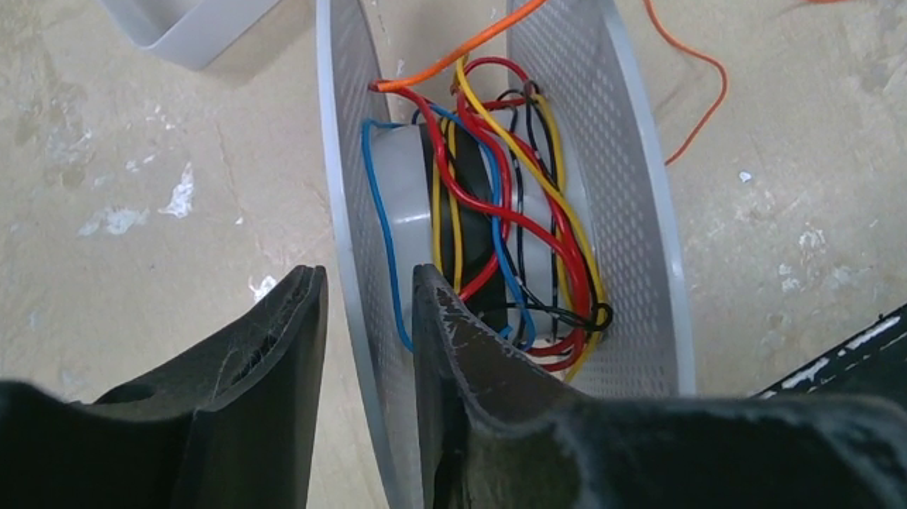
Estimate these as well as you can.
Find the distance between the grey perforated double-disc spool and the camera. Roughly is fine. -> 15 centimeters.
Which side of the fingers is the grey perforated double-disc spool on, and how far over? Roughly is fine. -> Right 7 centimeters.
